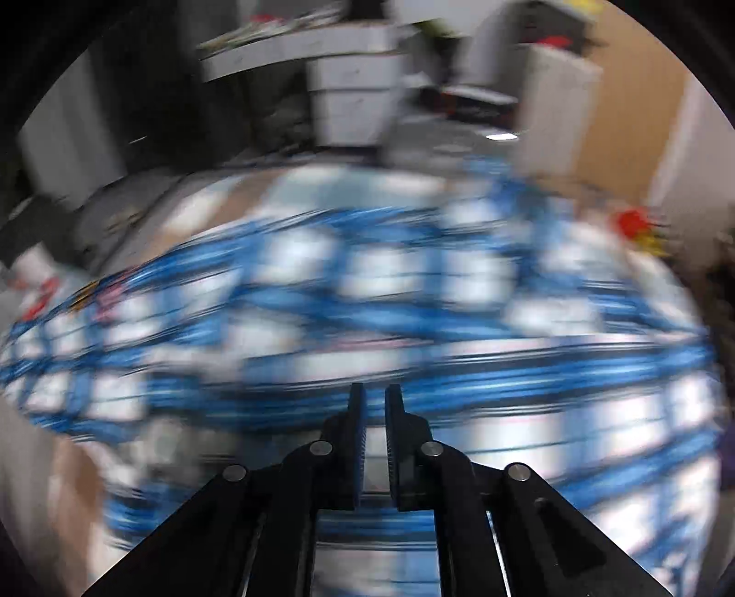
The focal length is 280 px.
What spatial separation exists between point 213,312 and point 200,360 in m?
0.038

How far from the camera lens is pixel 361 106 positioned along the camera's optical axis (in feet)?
3.122

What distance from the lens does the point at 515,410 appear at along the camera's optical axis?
5.47 inches

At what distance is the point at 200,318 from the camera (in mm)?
176

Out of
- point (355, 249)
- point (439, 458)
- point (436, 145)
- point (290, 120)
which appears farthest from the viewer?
point (290, 120)

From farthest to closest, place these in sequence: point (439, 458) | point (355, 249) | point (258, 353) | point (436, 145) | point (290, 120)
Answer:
point (290, 120) > point (436, 145) > point (355, 249) > point (258, 353) > point (439, 458)

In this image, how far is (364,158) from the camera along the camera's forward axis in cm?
115.9

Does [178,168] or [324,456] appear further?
[178,168]

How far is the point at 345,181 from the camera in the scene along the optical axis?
29.2cm

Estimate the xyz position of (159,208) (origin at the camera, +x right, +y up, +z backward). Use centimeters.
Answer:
(-113.8, 57.5, -108.6)

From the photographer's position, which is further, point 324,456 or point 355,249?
point 355,249

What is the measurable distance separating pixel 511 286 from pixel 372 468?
15.2 cm

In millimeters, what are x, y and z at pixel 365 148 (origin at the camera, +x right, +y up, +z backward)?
(-47, 812, -1188)

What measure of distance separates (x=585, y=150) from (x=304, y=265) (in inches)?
71.71

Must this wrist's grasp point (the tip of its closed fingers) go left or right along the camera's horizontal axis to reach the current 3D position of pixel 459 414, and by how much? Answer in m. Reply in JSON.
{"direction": "right", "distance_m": 0.043}

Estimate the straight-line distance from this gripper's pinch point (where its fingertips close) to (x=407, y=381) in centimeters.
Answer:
2.9

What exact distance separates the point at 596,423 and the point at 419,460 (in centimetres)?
14.4

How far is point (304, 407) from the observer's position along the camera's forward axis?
144mm

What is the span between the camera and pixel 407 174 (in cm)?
30.5

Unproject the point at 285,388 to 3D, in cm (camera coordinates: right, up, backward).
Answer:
(-5.0, -4.0, -15.0)

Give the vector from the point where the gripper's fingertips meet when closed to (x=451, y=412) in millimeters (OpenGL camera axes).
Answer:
(39, -13, -12)

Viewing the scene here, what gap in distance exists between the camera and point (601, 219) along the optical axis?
3.329 ft

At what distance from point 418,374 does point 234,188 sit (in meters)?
0.302

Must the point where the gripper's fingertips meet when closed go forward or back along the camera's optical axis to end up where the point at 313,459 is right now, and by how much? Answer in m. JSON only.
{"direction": "back", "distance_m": 0.068}

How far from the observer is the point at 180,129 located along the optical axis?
1.053 m

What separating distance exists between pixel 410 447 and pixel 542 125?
121.7 cm

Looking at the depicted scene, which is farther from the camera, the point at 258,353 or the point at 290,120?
the point at 290,120
